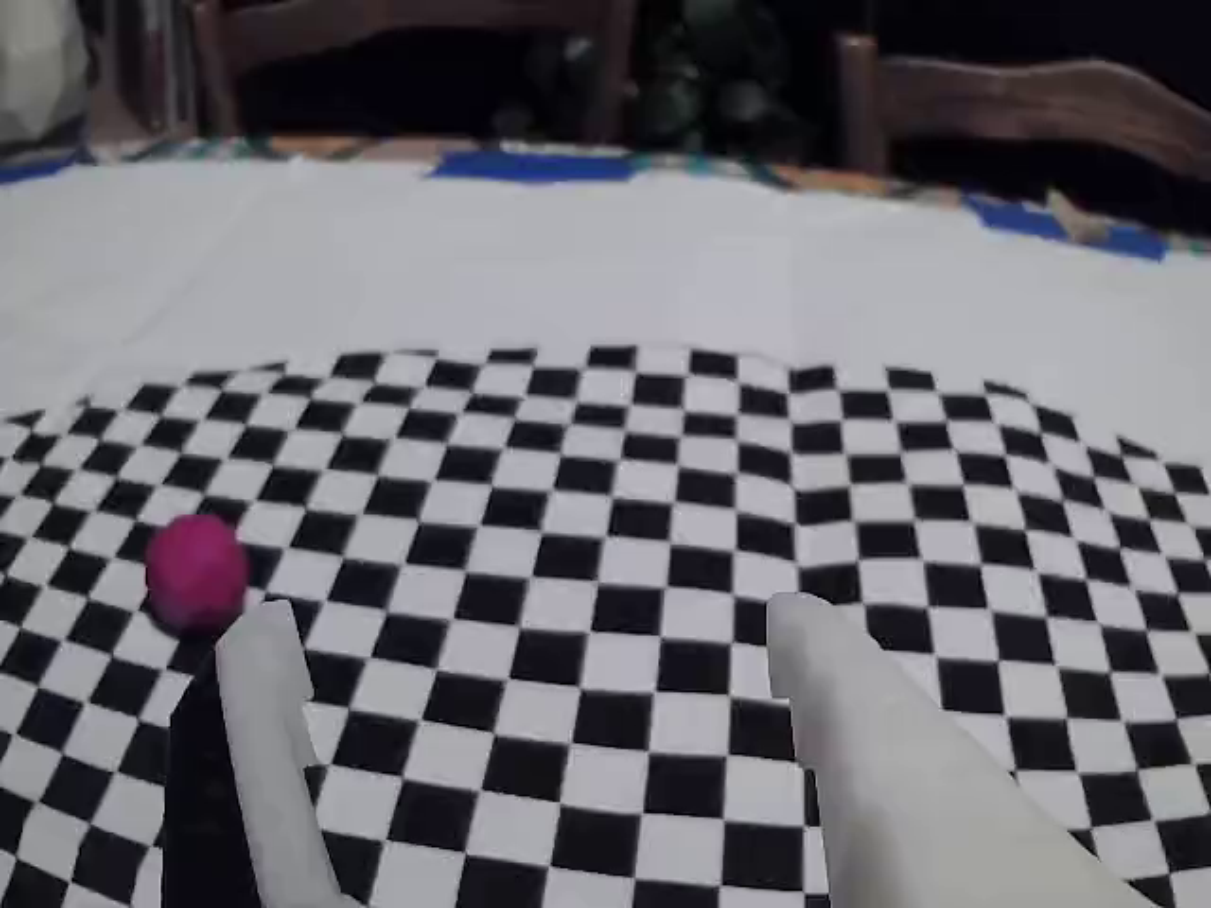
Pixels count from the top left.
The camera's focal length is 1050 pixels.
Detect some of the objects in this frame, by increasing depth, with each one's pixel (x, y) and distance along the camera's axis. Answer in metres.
- magenta ball: [195, 566], 0.258 m
- wooden chair: [884, 101], 0.648 m

